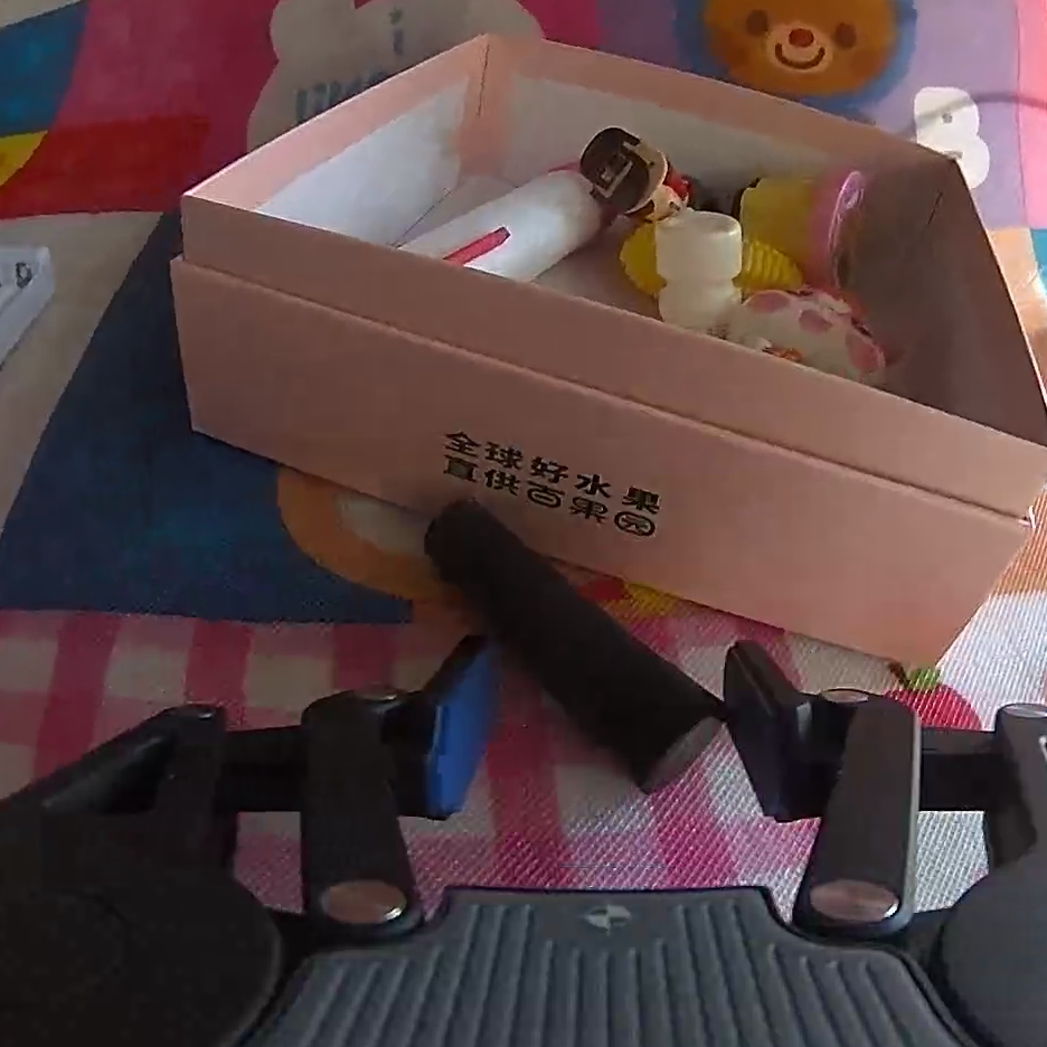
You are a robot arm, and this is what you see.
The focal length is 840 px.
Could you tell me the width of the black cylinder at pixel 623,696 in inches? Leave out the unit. 0.7
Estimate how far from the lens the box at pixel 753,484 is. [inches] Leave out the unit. 6.5
